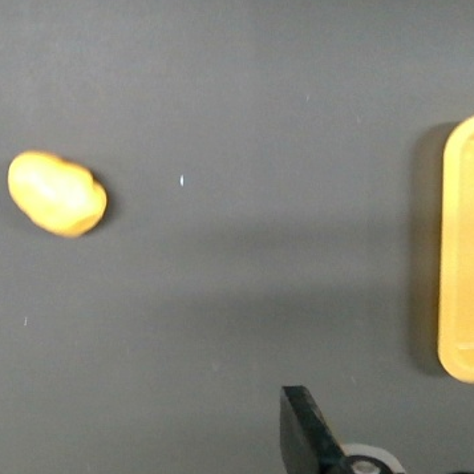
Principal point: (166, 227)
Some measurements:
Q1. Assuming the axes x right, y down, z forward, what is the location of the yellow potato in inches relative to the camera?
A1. (-3.8, -1.2, 18.0)

